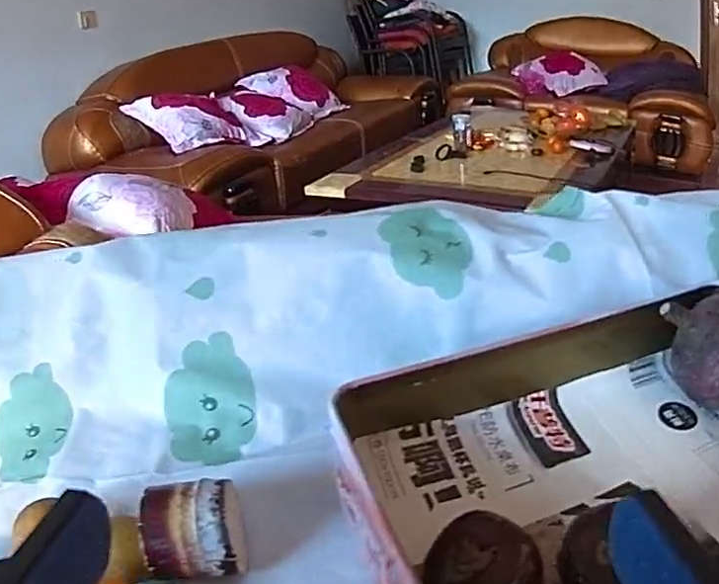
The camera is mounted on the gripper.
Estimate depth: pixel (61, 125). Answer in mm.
2298 mm

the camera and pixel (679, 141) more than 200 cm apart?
Yes

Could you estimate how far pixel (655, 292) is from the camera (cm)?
27.6 cm

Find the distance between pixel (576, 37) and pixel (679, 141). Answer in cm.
108.8 cm

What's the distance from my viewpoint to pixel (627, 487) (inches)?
8.0 in

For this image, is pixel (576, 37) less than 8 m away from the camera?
Yes

